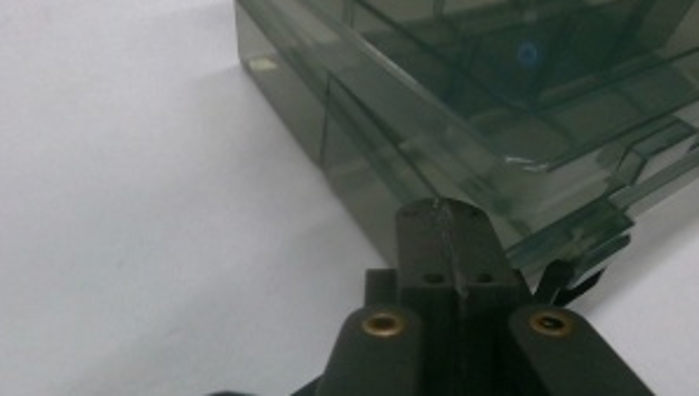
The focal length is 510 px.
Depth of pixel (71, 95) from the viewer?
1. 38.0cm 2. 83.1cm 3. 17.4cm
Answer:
3
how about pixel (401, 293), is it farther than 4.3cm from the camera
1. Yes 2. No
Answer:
1
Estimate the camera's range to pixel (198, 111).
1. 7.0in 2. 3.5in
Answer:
1
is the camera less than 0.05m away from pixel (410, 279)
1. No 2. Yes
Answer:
1
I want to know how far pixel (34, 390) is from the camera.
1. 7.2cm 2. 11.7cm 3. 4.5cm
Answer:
2
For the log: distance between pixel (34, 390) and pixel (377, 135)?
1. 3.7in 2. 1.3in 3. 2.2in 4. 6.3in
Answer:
1
